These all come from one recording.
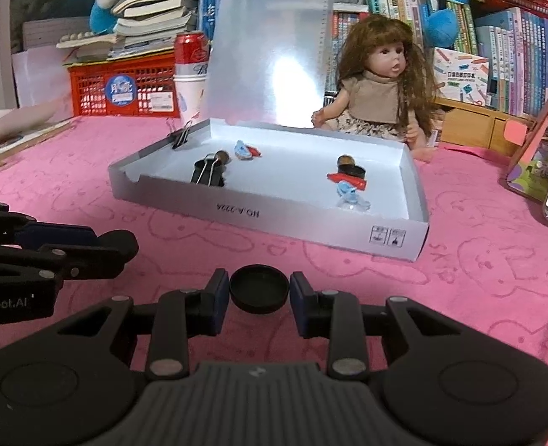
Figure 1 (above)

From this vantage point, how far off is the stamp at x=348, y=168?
approximately 366 millimeters
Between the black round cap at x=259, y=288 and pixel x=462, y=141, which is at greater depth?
pixel x=462, y=141
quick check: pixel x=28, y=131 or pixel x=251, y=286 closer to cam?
pixel x=251, y=286
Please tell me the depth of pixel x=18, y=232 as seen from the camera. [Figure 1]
approximately 140 millimeters
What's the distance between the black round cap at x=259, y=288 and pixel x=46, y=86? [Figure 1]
approximately 811 millimeters
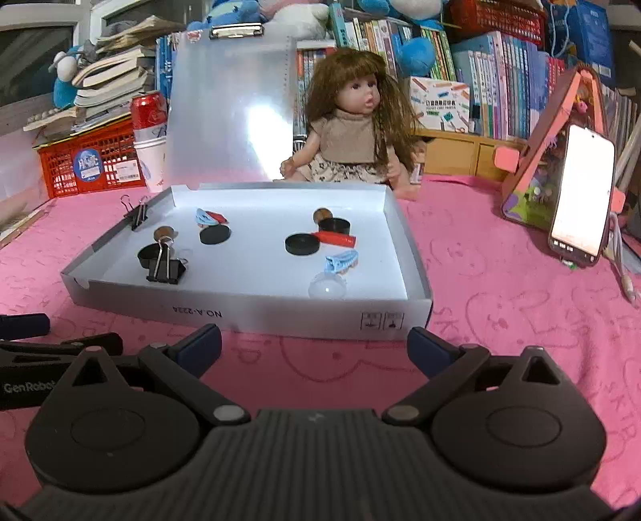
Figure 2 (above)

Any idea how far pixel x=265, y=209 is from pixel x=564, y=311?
approximately 358 millimeters
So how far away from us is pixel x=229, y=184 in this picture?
approximately 384 millimeters
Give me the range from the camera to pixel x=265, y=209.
approximately 373 millimeters
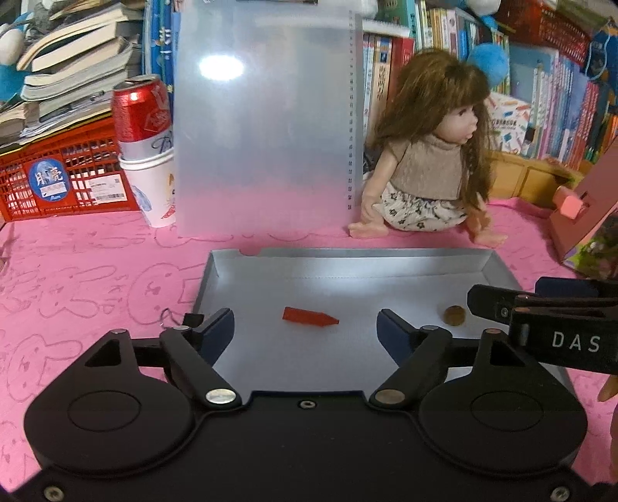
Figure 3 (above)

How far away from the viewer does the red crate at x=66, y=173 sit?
approximately 317 millimeters
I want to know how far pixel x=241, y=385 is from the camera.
approximately 188 millimeters
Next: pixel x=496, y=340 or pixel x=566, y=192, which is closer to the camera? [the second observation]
pixel x=496, y=340
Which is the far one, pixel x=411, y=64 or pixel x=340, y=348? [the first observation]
pixel x=411, y=64
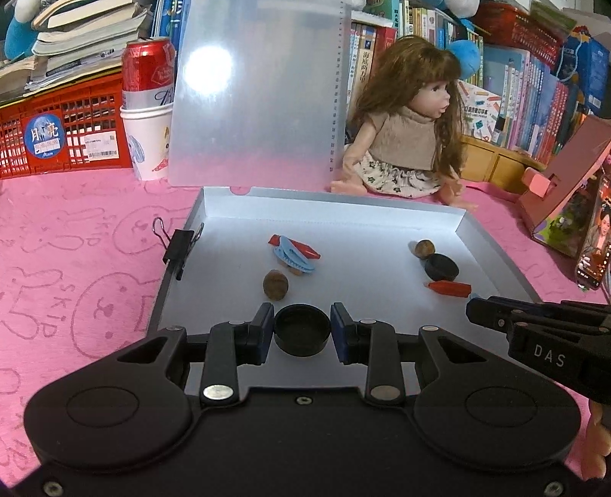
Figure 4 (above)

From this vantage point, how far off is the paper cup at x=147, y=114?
approximately 275 millimeters
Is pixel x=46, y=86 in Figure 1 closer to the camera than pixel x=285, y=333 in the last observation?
nope
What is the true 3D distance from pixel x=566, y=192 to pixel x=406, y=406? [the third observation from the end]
approximately 357 millimeters
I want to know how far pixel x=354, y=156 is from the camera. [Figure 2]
approximately 440 millimeters
